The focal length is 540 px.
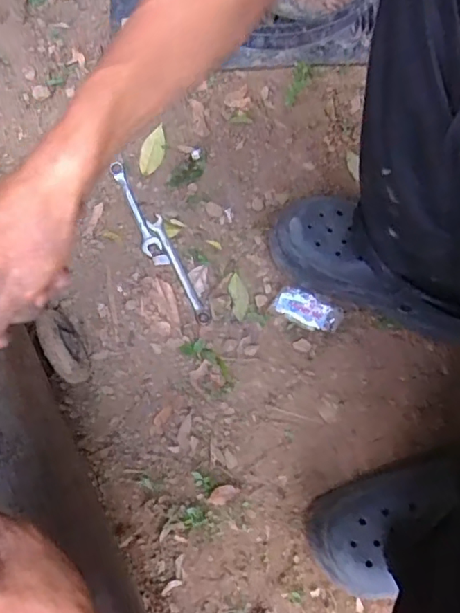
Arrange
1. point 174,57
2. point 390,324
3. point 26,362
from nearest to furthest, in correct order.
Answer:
point 174,57 → point 26,362 → point 390,324

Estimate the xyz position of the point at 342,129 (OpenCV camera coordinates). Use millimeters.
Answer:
(153, -245, 762)

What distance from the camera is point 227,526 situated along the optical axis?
0.614 metres

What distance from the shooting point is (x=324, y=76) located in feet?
2.554

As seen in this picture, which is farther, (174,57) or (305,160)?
(305,160)

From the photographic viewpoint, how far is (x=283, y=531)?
623mm

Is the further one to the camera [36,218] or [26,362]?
[26,362]

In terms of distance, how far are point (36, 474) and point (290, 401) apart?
344 millimetres

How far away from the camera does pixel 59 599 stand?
0.788 ft

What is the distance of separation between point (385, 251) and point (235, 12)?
306 mm

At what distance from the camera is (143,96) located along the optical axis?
12.91 inches

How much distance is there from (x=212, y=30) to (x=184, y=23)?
23 millimetres

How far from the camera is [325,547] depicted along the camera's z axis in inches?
22.17

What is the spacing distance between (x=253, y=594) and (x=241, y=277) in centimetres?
37.0

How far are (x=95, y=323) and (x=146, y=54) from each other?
411mm

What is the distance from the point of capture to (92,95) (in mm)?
300

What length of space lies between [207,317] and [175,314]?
1.61 inches

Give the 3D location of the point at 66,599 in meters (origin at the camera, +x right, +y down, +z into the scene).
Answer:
(-0.076, 0.136, 0.242)

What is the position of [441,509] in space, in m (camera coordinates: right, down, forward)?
(0.196, 0.191, 0.531)

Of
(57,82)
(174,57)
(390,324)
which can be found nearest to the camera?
(174,57)

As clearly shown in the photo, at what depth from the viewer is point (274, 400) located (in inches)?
25.96

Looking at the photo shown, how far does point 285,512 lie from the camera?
2.062 ft
